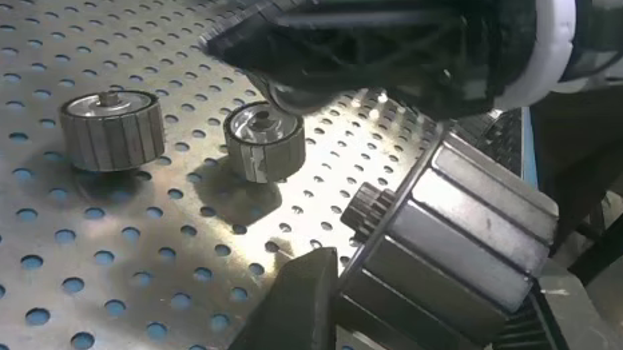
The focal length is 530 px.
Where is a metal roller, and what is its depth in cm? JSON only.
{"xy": [265, 136], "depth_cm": 22.0}
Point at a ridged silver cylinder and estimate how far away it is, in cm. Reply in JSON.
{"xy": [110, 127], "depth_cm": 18.0}
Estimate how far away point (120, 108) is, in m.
0.189
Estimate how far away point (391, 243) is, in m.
0.077
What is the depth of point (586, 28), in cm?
18.7
